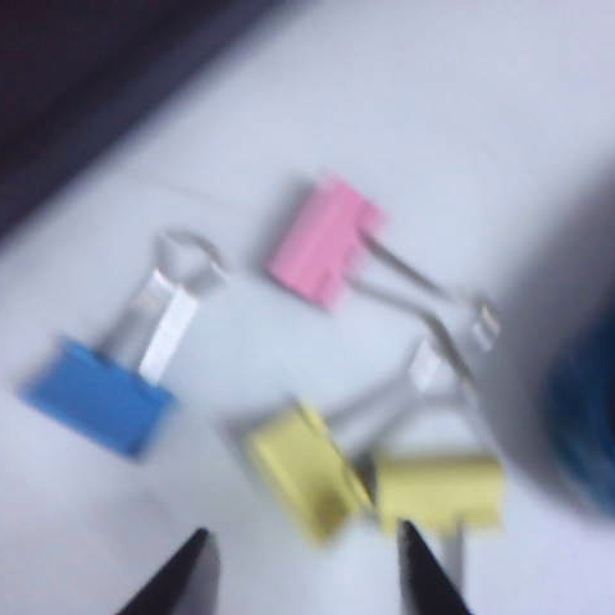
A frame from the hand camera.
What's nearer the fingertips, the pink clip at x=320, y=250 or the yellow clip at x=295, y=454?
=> The yellow clip
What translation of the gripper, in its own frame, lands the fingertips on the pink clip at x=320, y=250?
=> Left: 0.1 cm, up: 3.0 cm, forward: 5.0 cm
